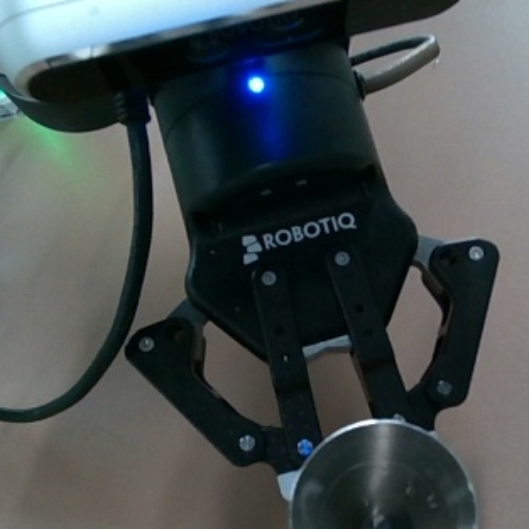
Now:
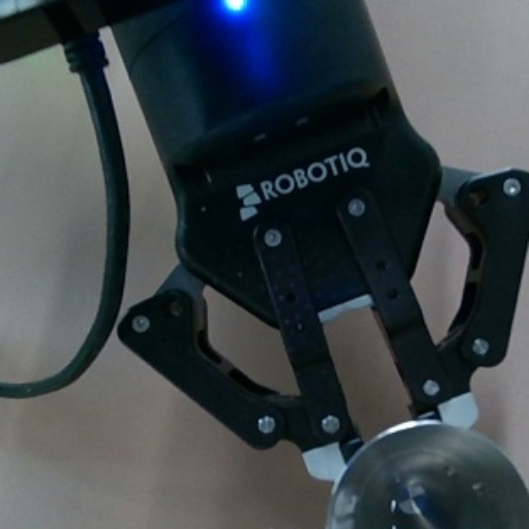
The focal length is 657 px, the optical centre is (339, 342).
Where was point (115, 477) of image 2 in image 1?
out of view
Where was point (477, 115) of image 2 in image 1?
[470, 221]
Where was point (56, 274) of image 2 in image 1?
[76, 352]
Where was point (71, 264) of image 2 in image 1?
[92, 343]
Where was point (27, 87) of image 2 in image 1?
[69, 195]
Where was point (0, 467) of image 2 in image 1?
[0, 528]
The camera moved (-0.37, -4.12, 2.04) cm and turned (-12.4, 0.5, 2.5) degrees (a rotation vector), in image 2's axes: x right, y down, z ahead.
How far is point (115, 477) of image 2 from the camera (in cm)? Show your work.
In image 1: out of view, so can't triangulate
Estimated depth ≈ 36.8 cm
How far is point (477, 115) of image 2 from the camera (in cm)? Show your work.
In image 1: (470, 221)
Lens distortion: small
With the camera's turn undone = (470, 221) rotated by (12.4, -0.5, -2.5) degrees = (464, 60)
Disparity in y = 60 − 115 = -55 px
Pixels from centre = 60 − 342 = -282 px
Depth = (focal length × move down − pixels from centre × move ahead) / disparity = (657 × (-4.12) − (-282) × 2.04) / (-55) = (-2706.84 − (-575.28)) / (-55) = -2131.56 / (-55) = 38.8 cm
